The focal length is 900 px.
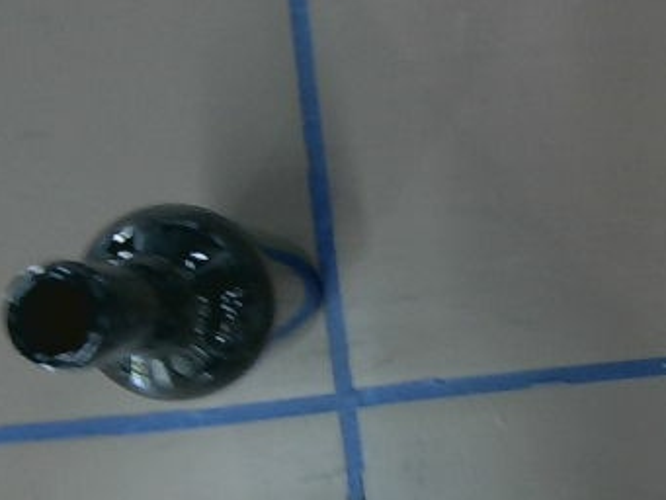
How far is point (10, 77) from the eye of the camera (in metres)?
0.500

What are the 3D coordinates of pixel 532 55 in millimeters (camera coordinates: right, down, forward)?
(103, -100, 468)

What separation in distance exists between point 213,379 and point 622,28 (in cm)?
28.5

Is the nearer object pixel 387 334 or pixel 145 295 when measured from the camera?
pixel 145 295

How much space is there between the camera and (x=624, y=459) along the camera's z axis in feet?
1.512

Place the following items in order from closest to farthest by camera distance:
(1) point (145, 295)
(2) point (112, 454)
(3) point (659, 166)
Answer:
(1) point (145, 295) < (3) point (659, 166) < (2) point (112, 454)

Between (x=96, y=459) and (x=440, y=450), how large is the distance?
0.184 m

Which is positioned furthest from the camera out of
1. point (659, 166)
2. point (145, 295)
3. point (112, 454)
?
point (112, 454)

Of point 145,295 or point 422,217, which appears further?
point 422,217

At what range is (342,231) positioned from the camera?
0.479 metres

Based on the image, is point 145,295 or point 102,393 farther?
point 102,393

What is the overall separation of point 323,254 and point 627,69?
0.608 feet

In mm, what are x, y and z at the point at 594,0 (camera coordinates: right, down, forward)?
(135, -128, 465)

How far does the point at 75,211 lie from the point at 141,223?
6.93 inches

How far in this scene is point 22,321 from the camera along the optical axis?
0.783 feet

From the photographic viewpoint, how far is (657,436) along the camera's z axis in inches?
18.06

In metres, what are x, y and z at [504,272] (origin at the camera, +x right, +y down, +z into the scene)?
(0.090, 0.012, 0.469)

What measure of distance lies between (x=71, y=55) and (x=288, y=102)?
115 mm

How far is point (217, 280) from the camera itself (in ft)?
1.054

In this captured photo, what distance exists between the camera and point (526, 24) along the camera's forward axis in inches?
18.46

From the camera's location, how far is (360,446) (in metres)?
0.477

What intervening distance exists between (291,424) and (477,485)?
0.104 meters

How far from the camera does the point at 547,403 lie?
0.466m
